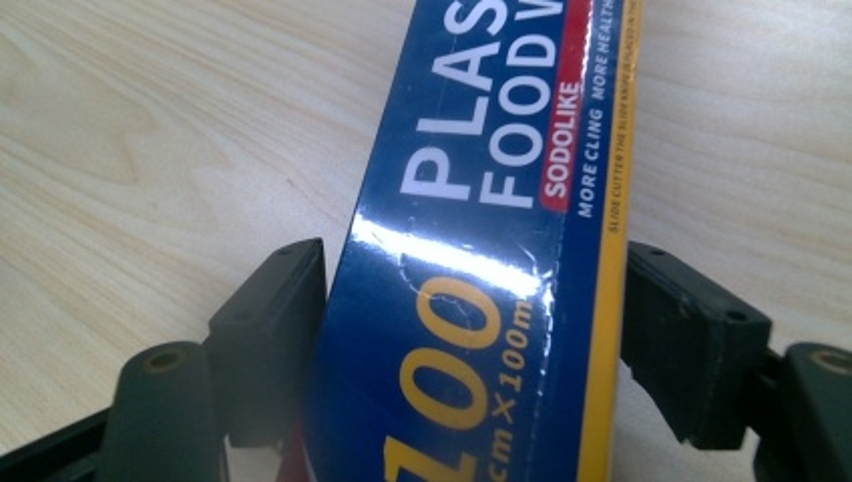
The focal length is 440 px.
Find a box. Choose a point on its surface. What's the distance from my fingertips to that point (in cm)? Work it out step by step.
Where the fingertips would meet: at (459, 266), depth ~ 11.2 cm
Box: at (463, 390), depth ~ 6.1 cm
Forward = object depth - fingertip depth = 6.1 - 11.2 = -5.1 cm
Right of the fingertips ~ -0.4 cm
Down from the fingertips ~ 1.5 cm
Distance = sqrt(forward**2 + right**2 + down**2) = sqrt((-5.1)**2 + (-0.4)**2 + 1.5**2) = 5.3 cm
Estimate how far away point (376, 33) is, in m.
0.166
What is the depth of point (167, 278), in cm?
14.4
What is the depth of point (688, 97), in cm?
14.0
